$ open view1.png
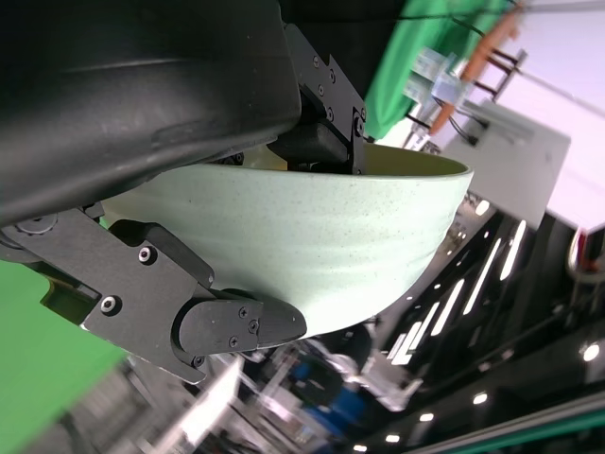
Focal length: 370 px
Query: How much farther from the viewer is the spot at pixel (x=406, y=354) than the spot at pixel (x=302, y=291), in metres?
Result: 5.18
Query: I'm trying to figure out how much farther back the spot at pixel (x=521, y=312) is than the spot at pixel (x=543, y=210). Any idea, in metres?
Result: 3.49
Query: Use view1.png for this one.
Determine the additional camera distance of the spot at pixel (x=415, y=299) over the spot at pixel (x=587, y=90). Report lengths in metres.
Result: 3.89
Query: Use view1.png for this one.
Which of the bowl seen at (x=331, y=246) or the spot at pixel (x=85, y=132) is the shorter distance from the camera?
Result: spot at pixel (x=85, y=132)
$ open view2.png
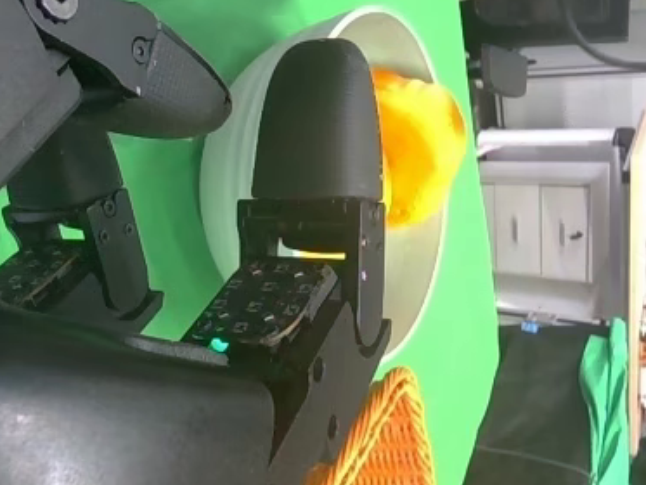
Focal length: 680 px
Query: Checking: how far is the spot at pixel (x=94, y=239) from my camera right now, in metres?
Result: 0.18
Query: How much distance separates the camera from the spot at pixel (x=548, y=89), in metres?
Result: 2.22
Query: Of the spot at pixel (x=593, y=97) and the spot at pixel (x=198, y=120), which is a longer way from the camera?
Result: spot at pixel (x=593, y=97)
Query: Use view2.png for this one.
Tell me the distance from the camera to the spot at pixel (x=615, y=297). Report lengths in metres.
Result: 2.15
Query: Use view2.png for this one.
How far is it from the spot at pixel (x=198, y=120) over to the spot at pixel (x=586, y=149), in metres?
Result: 2.05
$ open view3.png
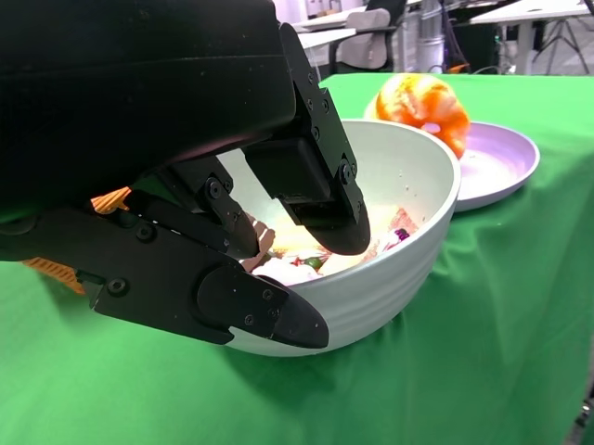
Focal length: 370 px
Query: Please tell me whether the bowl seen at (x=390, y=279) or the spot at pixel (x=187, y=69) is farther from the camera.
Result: bowl seen at (x=390, y=279)
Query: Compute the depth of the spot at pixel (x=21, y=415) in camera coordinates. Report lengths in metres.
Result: 0.23
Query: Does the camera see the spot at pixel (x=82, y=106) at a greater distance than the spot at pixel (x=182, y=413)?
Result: no
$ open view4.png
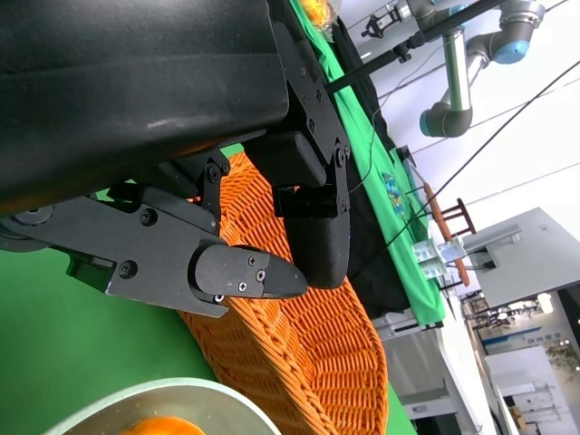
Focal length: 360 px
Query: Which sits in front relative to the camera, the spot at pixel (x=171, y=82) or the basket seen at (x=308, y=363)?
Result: spot at pixel (x=171, y=82)
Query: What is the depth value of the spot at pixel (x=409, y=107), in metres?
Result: 1.82
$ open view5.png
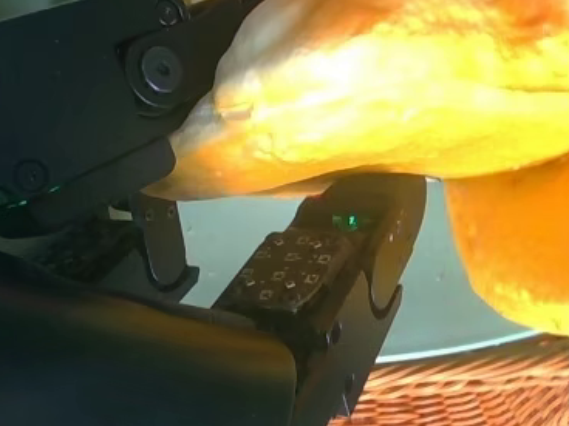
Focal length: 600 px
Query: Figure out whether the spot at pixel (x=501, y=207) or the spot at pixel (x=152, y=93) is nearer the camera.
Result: spot at pixel (x=152, y=93)
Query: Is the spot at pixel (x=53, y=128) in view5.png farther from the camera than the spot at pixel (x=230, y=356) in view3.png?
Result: no
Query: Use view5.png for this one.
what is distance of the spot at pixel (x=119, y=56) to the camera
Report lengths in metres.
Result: 0.08
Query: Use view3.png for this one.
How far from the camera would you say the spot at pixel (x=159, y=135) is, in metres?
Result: 0.07
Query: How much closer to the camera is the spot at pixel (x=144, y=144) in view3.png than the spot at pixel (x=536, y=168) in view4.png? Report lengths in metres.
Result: 1.72
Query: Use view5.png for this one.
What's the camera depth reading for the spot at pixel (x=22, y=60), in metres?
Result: 0.07
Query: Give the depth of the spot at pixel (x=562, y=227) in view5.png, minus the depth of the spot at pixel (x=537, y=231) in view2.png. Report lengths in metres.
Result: -2.07
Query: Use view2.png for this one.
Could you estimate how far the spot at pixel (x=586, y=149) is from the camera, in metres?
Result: 2.02
